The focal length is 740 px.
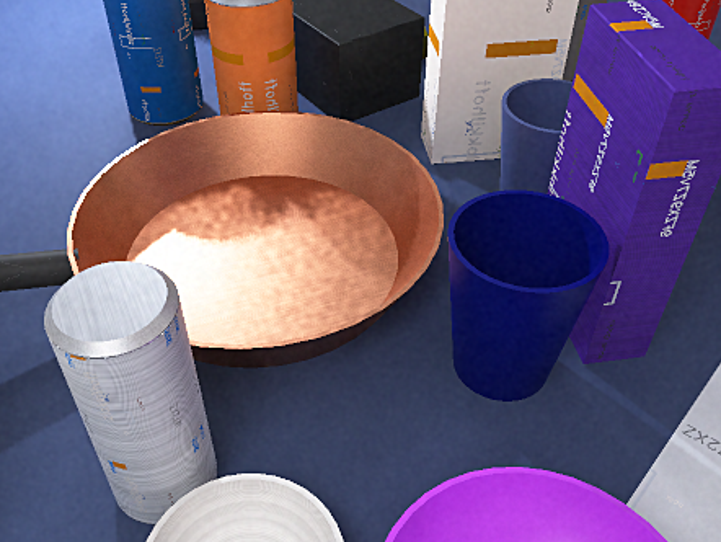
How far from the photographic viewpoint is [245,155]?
0.565 m

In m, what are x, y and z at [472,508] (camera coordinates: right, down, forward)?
(0.052, 0.111, 0.349)

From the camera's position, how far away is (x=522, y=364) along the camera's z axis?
1.284ft

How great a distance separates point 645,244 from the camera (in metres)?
0.378

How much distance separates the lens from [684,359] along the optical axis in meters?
0.444

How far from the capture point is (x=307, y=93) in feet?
2.151

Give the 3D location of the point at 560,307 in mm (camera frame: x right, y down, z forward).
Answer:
(95, 18, 357)

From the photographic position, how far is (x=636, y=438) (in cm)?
40.4

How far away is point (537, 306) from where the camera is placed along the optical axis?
352 millimetres

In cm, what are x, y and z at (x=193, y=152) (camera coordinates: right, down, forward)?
(-12.6, -8.9, 55.1)

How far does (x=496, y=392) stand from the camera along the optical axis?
414 mm

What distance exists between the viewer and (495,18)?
0.512 metres
